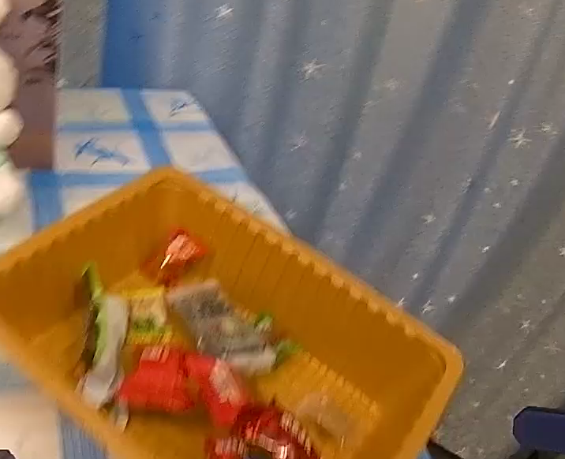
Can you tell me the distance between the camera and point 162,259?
444 millimetres

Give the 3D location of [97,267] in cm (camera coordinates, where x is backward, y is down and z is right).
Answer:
(-41.0, 2.7, -13.3)

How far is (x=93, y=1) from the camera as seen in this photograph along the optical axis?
0.65m

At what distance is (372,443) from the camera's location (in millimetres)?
372

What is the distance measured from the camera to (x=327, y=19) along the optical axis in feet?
2.37

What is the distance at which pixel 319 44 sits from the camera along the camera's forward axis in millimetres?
743

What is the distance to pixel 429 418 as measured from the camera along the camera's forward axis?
0.34m

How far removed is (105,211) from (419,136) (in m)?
0.56

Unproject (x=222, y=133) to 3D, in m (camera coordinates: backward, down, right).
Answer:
(-0.797, -0.131, -0.078)

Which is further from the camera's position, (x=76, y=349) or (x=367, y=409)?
(x=367, y=409)

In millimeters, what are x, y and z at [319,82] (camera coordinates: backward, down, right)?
(-773, -195, 55)

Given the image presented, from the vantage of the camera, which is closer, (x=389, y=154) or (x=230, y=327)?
(x=230, y=327)

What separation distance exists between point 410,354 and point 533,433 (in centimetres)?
16.3

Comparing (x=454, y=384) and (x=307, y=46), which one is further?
(x=307, y=46)

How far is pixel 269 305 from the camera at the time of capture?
442 mm

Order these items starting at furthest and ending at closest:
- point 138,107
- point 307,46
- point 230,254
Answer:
1. point 307,46
2. point 138,107
3. point 230,254

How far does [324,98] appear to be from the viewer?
786 mm

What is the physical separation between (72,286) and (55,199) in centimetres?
14.5

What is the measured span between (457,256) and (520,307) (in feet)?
0.81

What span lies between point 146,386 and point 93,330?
0.175ft

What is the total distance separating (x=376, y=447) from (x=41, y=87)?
1.318 feet

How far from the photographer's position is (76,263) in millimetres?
390

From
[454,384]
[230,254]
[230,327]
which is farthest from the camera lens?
[230,254]
